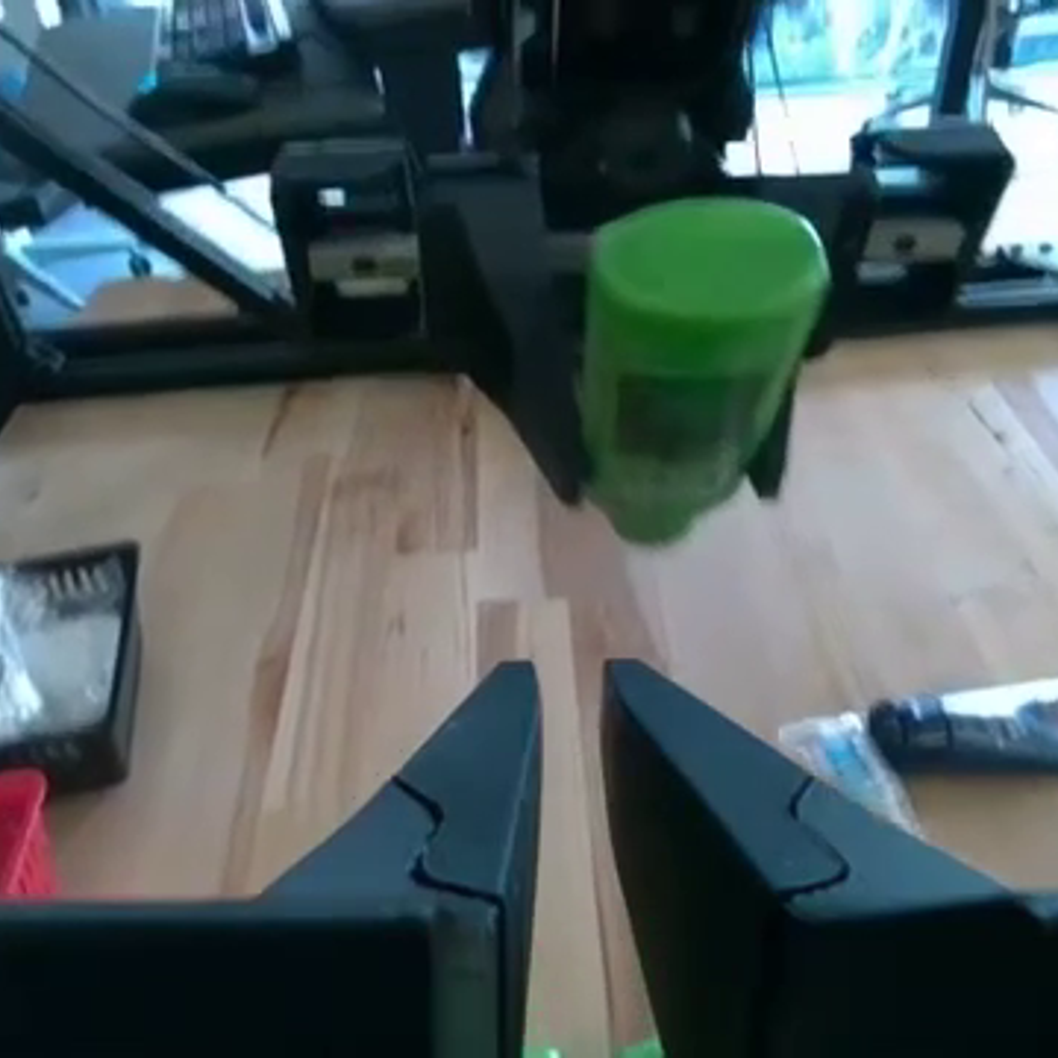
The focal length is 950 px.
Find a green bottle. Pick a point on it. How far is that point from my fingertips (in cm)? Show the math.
Where the fingertips would meet: pixel (585, 688), depth ≈ 10.9 cm
Green bottle: pixel (712, 280), depth ≈ 15.3 cm
Forward = object depth - fingertip depth = 15.3 - 10.9 = 4.4 cm
Right of the fingertips ≈ 2.5 cm
Down from the fingertips ≈ -5.8 cm
Straight-line distance = sqrt(forward^2 + right^2 + down^2) = sqrt(4.4^2 + 2.5^2 + (-5.8)^2) = 7.7 cm
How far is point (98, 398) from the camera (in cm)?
63.8
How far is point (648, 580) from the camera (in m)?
0.463
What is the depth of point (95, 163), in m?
0.548
